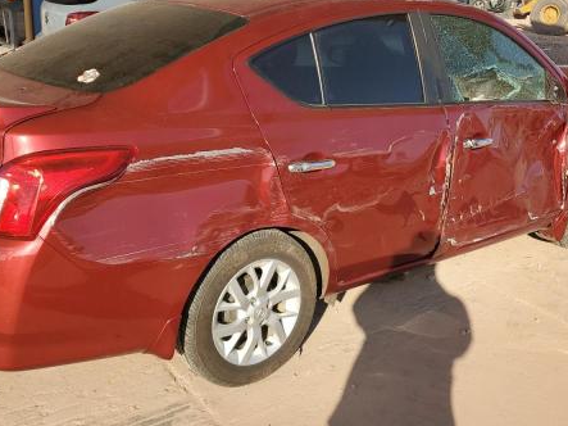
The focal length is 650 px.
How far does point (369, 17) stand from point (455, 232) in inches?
46.4

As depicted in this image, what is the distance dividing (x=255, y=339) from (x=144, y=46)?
1301mm

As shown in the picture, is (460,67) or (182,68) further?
(460,67)

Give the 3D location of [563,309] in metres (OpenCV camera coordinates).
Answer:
(1.54, 0.53, 3.69)

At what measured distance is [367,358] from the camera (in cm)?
308

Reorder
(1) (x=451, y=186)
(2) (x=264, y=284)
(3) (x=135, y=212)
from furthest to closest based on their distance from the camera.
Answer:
1. (1) (x=451, y=186)
2. (2) (x=264, y=284)
3. (3) (x=135, y=212)

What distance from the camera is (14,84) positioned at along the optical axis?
2.45 meters

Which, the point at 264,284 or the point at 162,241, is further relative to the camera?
the point at 264,284

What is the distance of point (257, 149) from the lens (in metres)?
2.45

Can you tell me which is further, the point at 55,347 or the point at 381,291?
the point at 381,291

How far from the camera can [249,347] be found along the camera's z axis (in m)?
2.73

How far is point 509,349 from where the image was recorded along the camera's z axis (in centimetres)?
326

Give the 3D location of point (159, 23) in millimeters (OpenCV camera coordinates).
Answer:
(-552, -839, 2802)

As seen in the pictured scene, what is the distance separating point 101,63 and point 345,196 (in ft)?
3.78

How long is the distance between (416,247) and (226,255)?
1.13 meters

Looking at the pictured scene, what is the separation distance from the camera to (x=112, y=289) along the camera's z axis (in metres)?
2.20

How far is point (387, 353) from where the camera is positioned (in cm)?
314

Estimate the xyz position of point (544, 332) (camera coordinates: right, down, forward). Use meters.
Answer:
(1.34, 0.61, 3.43)

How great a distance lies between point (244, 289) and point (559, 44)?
19.5 meters

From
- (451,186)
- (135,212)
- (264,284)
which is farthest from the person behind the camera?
(451,186)

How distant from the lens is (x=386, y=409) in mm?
2748

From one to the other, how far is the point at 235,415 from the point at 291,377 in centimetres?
36

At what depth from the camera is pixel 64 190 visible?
6.67 ft
